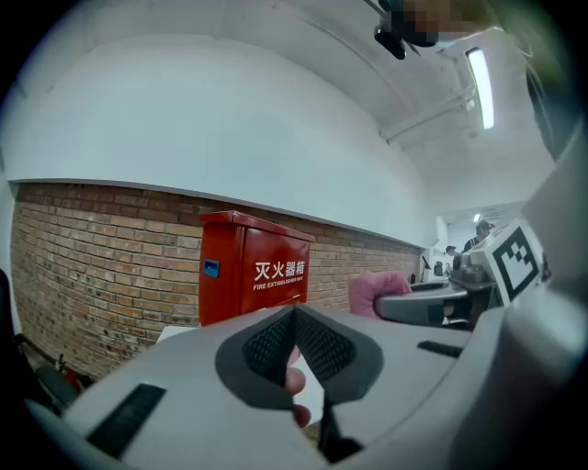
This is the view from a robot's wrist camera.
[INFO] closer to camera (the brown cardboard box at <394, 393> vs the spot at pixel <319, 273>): not visible
